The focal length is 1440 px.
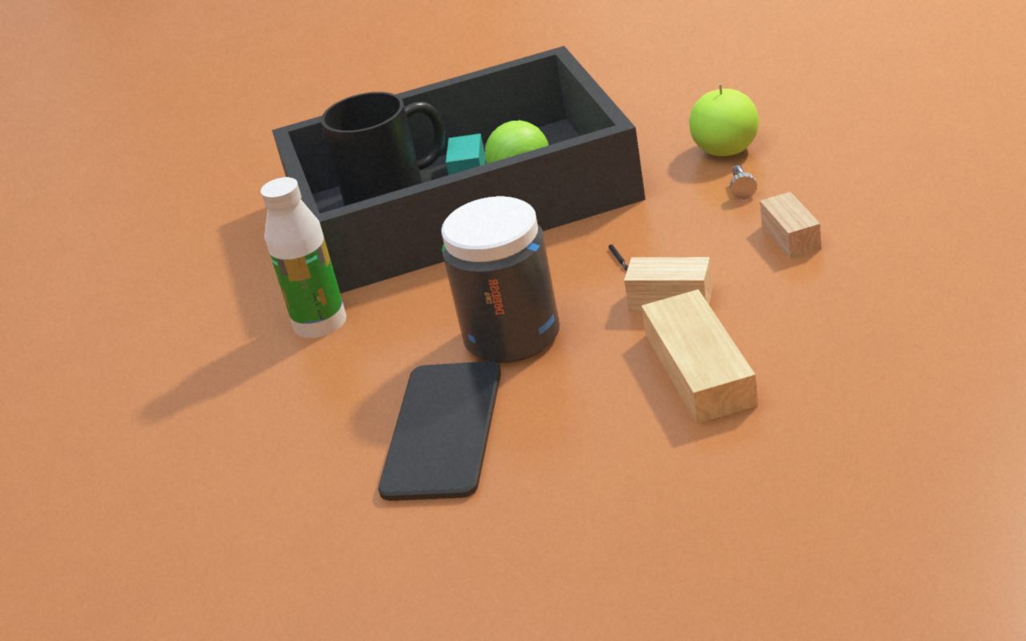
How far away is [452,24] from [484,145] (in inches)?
12.66

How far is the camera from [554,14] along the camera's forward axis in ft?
5.511

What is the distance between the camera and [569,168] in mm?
1270

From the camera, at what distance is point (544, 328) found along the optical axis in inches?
44.64

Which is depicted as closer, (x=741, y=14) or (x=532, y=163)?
(x=532, y=163)

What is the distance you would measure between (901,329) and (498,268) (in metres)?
0.309

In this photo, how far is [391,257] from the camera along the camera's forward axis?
1.265 meters

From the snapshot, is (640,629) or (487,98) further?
(487,98)

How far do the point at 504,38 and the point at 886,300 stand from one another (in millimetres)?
678

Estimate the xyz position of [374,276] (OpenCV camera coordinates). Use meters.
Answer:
(-0.122, -0.039, 1.269)

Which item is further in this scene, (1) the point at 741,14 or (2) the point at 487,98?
(1) the point at 741,14

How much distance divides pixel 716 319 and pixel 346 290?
349 millimetres

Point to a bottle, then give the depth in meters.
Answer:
(301, 261), 1.176 meters

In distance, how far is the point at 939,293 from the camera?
3.684 feet

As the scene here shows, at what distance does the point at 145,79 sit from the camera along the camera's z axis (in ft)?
5.668

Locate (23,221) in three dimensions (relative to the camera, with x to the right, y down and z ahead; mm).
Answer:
(-503, -102, 1482)

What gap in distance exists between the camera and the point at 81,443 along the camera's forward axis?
115.3 cm

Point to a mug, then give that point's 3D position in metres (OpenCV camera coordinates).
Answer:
[377,147], at (-0.123, -0.157, 1.306)

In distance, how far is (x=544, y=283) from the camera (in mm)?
1120
